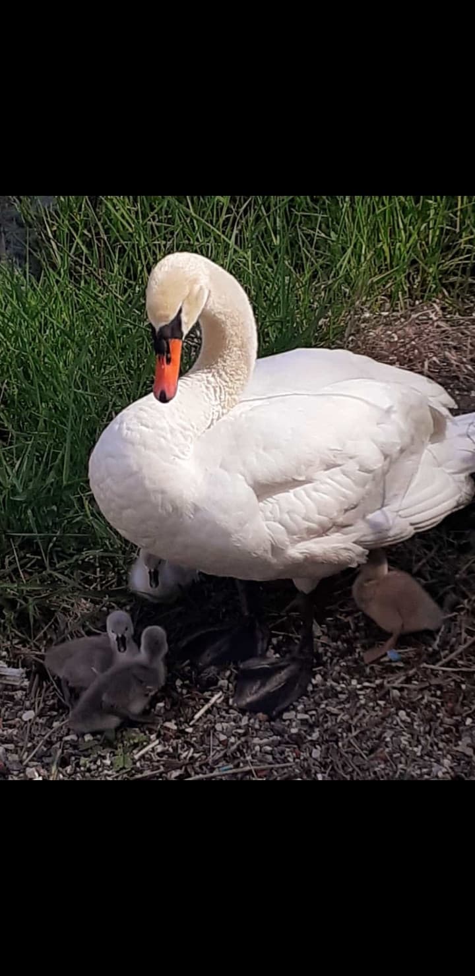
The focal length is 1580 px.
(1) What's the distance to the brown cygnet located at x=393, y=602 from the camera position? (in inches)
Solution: around 103.5in
